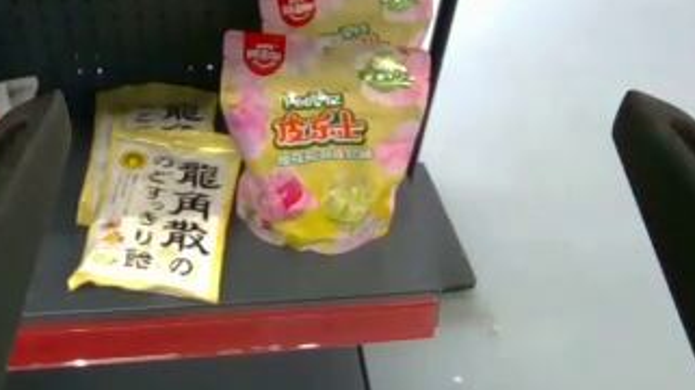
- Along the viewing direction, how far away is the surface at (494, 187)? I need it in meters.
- Roughly 1.52 metres from the viewpoint.
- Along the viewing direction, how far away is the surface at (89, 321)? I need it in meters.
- Roughly 0.61 metres from the viewpoint.
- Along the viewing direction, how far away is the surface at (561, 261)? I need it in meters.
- Roughly 1.41 metres from the viewpoint.
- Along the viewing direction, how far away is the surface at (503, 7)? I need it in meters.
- Roughly 1.99 metres from the viewpoint.
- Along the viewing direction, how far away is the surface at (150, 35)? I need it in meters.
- Roughly 0.76 metres from the viewpoint.
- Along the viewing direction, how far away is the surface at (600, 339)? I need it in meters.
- Roughly 1.30 metres from the viewpoint.
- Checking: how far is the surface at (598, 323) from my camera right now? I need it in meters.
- That's 1.32 metres.
